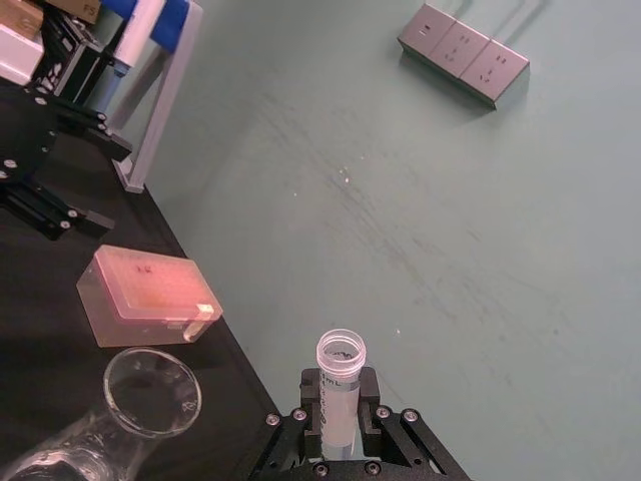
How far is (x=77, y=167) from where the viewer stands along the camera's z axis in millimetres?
545

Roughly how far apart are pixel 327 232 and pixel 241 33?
0.651m

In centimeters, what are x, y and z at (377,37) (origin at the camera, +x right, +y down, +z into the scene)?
(12.9, -45.1, 86.6)

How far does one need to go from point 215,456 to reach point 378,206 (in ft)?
1.873

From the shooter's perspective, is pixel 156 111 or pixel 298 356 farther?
pixel 298 356

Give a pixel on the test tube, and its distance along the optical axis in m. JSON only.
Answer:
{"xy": [340, 385], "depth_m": 0.143}

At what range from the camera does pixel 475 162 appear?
0.725 meters

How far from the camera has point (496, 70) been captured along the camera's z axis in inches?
27.28

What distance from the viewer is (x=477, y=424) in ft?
2.168

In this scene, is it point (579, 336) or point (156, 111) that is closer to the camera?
point (156, 111)

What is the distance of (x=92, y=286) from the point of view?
0.370 metres

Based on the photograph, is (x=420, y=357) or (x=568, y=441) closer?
(x=568, y=441)

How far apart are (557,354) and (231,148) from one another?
0.857 m

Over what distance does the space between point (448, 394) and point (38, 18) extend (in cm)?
165.2

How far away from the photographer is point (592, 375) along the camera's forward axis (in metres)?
0.585

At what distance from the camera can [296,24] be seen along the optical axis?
99.1 centimetres

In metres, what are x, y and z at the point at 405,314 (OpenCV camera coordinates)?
(0.165, 0.139, 0.754)

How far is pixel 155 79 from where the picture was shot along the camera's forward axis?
601 millimetres
